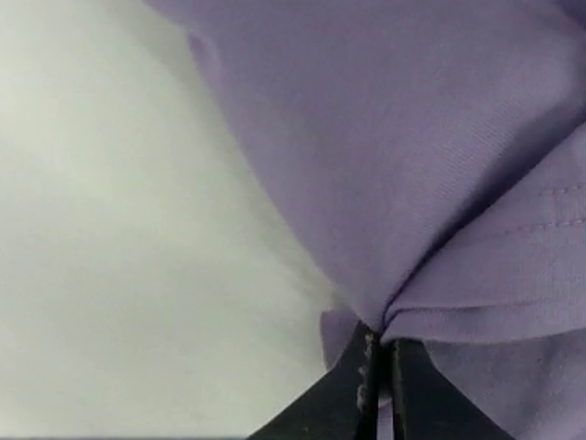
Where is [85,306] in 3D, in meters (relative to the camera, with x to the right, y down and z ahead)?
(-0.060, 0.025, 0.195)

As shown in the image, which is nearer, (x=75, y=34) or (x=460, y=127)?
(x=460, y=127)

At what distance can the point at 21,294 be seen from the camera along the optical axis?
0.201 metres

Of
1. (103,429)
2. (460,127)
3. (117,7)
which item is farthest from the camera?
(103,429)

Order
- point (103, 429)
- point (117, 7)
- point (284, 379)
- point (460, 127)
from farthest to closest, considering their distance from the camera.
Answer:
point (103, 429)
point (284, 379)
point (117, 7)
point (460, 127)

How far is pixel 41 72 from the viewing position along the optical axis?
0.173 m

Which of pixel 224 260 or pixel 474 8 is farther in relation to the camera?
pixel 224 260

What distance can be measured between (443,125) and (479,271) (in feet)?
0.100

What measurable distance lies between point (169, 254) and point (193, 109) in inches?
1.62

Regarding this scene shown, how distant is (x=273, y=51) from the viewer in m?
0.142

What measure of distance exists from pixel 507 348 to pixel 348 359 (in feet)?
0.149

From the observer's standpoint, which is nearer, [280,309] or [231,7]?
[231,7]

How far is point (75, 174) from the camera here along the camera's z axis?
0.180m

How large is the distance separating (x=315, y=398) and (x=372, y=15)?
80 millimetres

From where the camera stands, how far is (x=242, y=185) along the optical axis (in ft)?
0.543

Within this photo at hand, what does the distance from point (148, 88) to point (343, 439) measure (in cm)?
11.2

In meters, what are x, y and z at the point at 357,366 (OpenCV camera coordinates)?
(0.011, 0.025, 0.109)

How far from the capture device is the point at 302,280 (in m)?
0.169

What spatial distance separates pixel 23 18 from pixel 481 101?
4.53 inches

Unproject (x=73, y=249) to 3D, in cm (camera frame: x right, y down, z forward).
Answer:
(-6.1, 0.8, 18.9)

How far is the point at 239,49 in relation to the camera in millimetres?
145

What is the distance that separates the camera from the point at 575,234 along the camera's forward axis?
11.6cm

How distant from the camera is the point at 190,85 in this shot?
6.33 inches
